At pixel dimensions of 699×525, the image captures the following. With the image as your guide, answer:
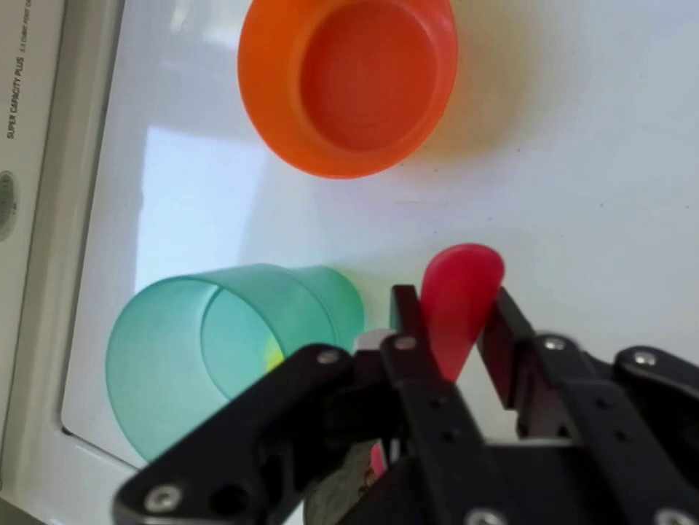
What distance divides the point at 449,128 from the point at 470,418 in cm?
23.7

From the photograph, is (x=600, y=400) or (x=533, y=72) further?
(x=533, y=72)

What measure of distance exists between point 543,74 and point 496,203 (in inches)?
2.81

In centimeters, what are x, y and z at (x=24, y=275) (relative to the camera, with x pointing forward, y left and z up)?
(39.0, 23.7, -0.9)

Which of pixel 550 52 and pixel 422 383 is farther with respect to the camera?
pixel 550 52

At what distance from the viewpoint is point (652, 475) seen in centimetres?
7.7

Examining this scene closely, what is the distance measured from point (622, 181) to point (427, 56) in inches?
4.90

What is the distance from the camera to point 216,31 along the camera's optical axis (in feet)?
1.119

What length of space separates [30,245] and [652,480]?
416 millimetres

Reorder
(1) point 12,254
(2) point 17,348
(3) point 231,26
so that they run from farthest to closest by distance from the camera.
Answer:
(2) point 17,348, (1) point 12,254, (3) point 231,26

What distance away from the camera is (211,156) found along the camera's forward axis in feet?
1.164

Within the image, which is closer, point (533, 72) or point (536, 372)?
point (536, 372)

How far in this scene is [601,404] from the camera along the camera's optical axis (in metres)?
0.097

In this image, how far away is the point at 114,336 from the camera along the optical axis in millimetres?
219

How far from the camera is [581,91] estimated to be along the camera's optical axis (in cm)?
27.8

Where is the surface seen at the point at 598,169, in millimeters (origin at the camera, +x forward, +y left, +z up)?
(280, -130, 49)

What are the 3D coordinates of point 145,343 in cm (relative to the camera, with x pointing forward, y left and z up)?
(23.5, 9.0, -3.6)

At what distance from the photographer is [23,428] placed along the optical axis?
434mm

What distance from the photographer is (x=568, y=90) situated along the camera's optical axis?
0.280 m

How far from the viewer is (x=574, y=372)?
0.114 m

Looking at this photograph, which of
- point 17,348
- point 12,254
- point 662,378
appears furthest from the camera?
point 17,348

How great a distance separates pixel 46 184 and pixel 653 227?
0.390 m

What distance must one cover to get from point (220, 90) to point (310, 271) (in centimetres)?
13.7
